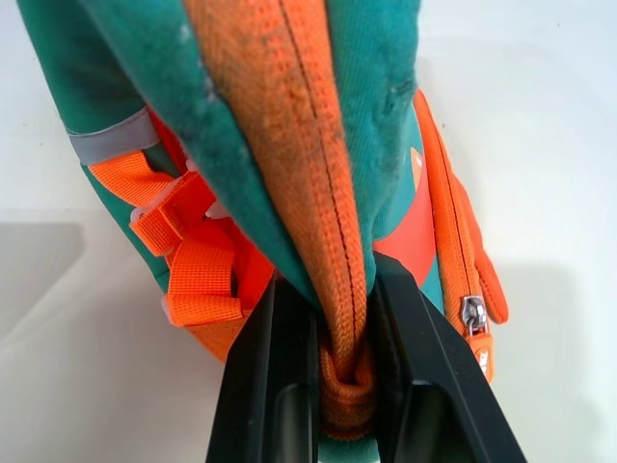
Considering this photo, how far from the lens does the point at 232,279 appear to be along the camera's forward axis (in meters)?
0.11

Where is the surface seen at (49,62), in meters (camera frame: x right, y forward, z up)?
(-0.070, 0.104, 0.047)

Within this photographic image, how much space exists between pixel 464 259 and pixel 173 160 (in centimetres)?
10.7

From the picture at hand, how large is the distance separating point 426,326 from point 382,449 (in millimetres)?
23

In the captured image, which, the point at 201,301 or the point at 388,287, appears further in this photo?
the point at 201,301

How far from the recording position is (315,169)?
2.24 inches

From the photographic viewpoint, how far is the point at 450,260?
0.407 feet

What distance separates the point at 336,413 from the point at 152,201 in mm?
92

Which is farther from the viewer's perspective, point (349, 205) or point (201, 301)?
point (201, 301)

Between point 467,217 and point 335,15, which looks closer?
point 335,15

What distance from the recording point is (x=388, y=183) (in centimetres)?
6.5

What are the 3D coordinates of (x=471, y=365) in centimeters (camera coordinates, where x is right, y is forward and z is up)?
(2.7, 6.1, -2.2)

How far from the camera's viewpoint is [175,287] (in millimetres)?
111

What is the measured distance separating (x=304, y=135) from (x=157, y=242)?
8.4cm

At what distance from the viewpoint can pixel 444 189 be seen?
0.444 feet

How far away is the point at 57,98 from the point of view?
0.12 meters

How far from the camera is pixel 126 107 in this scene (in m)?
0.13

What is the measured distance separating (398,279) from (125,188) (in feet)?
0.33

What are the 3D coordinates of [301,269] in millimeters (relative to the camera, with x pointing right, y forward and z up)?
(0, 62, -6)

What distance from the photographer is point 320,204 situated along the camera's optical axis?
5.8cm

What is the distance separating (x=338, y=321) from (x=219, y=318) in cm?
5.2
